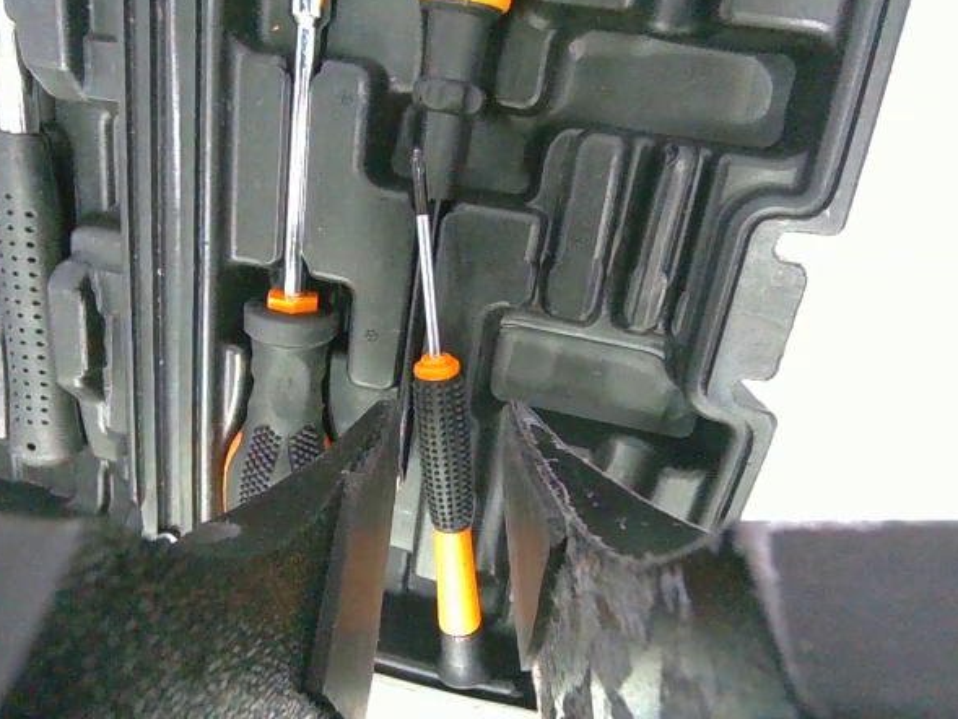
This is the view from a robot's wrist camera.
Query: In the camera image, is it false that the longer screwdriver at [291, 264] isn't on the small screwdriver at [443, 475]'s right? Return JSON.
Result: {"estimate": "no"}
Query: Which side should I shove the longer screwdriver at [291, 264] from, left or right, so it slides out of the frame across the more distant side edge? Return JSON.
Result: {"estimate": "left"}
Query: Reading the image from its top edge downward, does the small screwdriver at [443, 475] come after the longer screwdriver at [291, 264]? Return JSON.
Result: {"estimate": "yes"}
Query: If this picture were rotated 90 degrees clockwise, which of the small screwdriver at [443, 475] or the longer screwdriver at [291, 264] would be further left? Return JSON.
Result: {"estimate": "the small screwdriver"}
